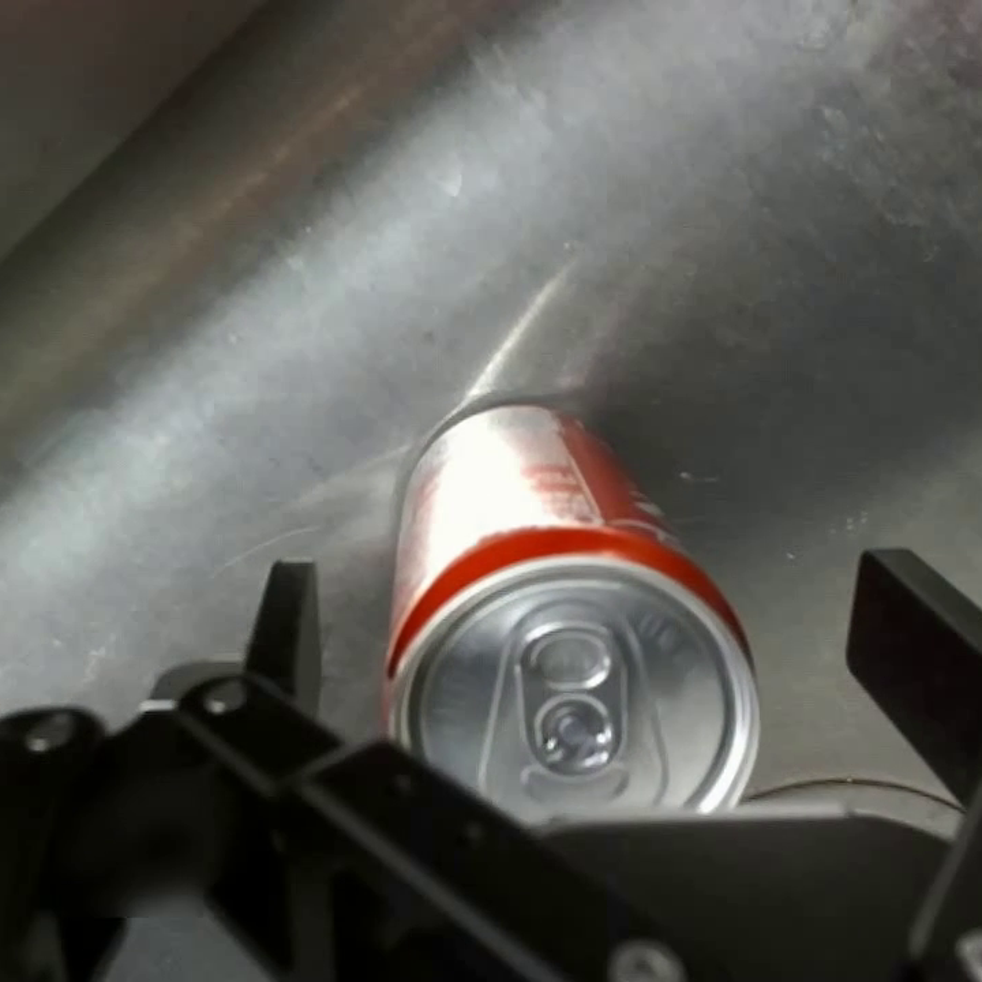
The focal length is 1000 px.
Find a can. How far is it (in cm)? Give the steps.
Position in the image: (573, 614)
Endpoints: (392, 619), (726, 600)
Apparent span = sqrt((726 - 392)^2 + (619 - 600)^2) = 335 px
Real span: about 4.9 cm
Distance from the camera = focal length * real span / apparent span = 1000 * 4.9 / 335 = 14.6 cm
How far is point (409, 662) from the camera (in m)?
0.15
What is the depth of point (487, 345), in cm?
22.7
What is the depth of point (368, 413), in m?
0.23
